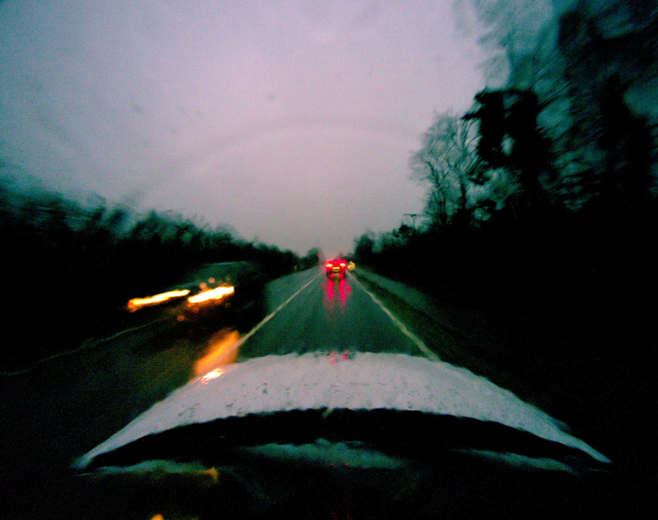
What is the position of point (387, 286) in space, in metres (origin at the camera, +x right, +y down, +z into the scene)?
(3.55, 1.79, 16.25)

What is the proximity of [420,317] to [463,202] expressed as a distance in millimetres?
31392

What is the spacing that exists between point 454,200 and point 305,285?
24881mm

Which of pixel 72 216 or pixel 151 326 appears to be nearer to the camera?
pixel 151 326

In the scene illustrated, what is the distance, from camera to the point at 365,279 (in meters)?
20.1

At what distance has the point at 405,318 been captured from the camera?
21.8 ft

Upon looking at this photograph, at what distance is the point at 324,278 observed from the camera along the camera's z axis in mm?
21476

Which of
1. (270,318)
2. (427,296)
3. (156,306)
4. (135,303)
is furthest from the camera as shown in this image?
(156,306)

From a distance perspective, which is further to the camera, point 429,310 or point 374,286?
point 374,286

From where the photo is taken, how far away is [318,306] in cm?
825

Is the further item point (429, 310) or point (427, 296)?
point (427, 296)

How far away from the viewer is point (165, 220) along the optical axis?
2871cm

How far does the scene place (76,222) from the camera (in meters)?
19.5

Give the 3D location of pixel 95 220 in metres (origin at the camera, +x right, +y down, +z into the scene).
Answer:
(-19.50, -3.07, 20.15)

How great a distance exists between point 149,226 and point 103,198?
5.04 metres

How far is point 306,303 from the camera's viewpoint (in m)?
9.00

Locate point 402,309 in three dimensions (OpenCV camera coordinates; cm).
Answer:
(221, 159, 786)

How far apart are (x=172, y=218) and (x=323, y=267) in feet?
67.5

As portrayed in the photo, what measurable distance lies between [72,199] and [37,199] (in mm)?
1838

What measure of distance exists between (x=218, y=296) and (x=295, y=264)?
30.1 m

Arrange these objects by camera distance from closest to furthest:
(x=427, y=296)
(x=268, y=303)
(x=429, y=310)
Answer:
(x=429, y=310)
(x=268, y=303)
(x=427, y=296)

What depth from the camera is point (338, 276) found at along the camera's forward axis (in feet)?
71.3

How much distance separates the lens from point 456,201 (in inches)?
1199
